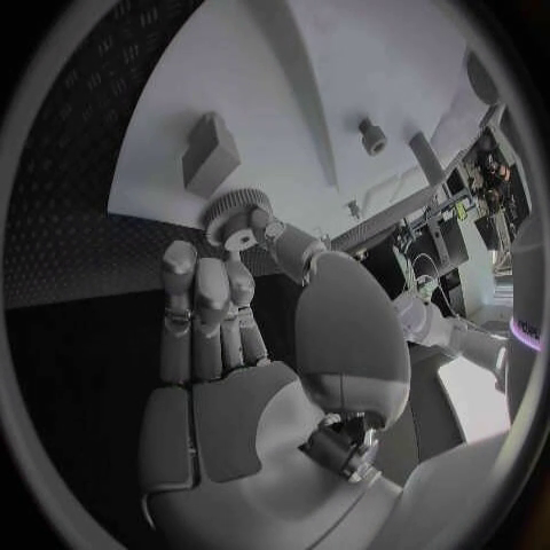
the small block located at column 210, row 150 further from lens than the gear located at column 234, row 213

no

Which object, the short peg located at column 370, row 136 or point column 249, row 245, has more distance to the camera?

Point column 249, row 245 is the more distant one.

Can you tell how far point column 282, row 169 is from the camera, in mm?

It's 101 mm away.

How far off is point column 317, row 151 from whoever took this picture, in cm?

Looks like 9.4 cm.

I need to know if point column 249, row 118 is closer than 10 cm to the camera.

yes

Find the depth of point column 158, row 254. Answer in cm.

Somewhere near 14.0 cm.

